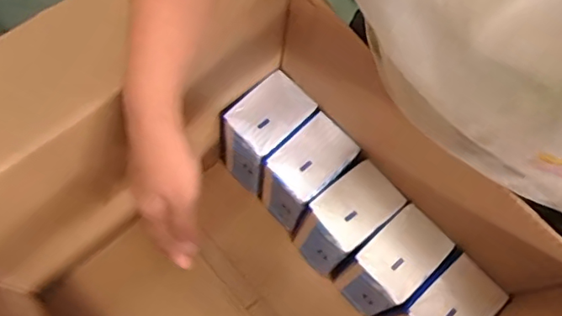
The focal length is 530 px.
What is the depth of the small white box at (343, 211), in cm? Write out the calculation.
Endpoints: (302, 257), (386, 178)
True size ≈ 13.1 cm
Size in the image = √((386 − 302)² + (257 − 178)²) = 115 px
Distance = focal length × true size ÷ size in the image = 530 × 13.1 ÷ 115 = 60.4 cm
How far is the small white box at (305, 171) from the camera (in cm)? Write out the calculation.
Endpoints: (339, 127), (268, 210)
True size ≈ 12.8 cm
Size in the image = √((339 − 268)² + (210 − 127)²) = 109 px
Distance = focal length × true size ÷ size in the image = 530 × 12.8 ÷ 109 = 62.2 cm
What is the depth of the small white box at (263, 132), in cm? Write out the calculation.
Endpoints: (291, 79), (228, 169)
True size ≈ 13.0 cm
Size in the image = √((291 − 228)² + (169 − 79)²) = 110 px
Distance = focal length × true size ÷ size in the image = 530 × 13.0 ÷ 110 = 62.6 cm
